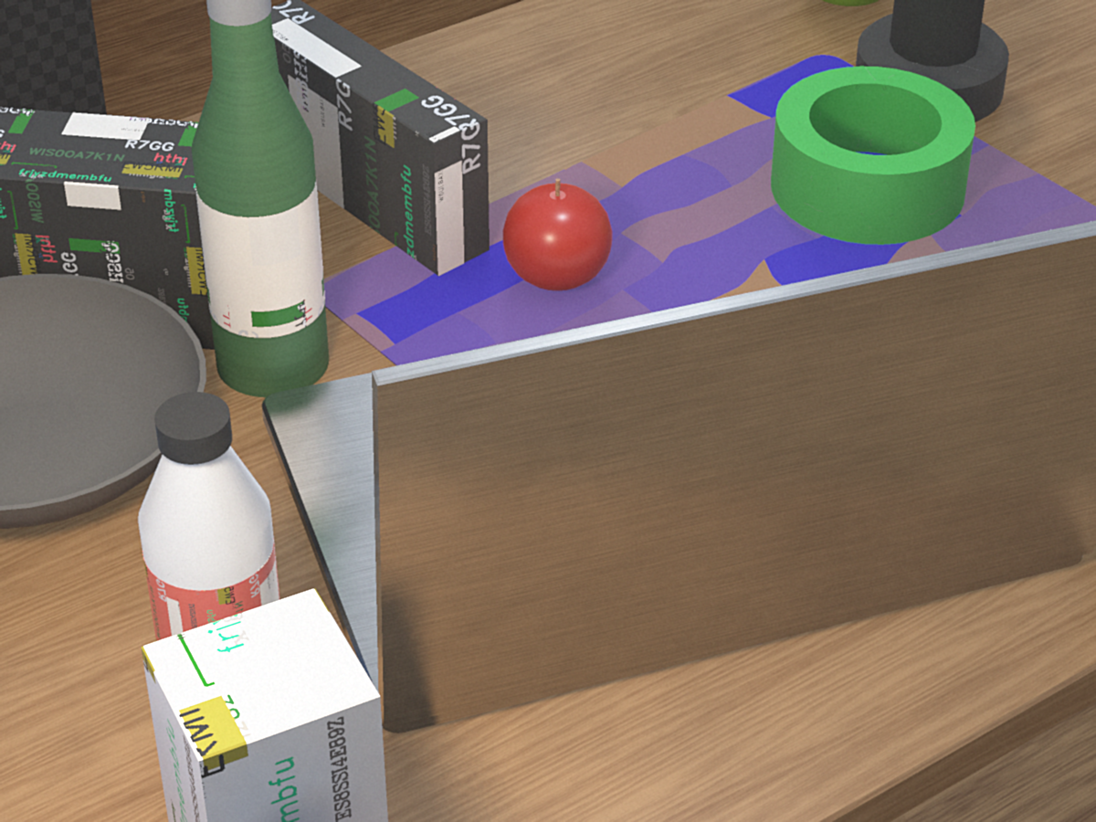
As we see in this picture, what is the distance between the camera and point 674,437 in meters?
0.94

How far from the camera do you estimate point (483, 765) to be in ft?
3.32

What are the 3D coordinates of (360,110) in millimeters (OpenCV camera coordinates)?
(-104, -166, 1273)

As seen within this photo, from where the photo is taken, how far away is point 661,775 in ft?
3.31

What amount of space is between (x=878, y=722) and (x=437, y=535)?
234 millimetres

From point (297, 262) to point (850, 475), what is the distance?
321mm

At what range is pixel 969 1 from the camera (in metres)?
1.37

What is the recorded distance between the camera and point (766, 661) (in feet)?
3.48

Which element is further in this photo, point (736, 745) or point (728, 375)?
point (736, 745)

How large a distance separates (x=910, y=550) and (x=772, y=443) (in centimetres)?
12.5

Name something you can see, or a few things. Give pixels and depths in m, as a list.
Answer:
- box (387, 141): 1.264 m

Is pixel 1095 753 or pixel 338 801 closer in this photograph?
pixel 338 801

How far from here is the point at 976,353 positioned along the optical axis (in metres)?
0.96

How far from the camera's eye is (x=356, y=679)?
2.864 ft

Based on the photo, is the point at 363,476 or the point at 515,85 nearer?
the point at 363,476

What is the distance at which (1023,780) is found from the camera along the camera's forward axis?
1955 millimetres

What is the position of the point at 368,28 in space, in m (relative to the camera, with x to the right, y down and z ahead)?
(-0.226, -0.481, 2.899)

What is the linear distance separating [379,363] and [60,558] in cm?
21.0
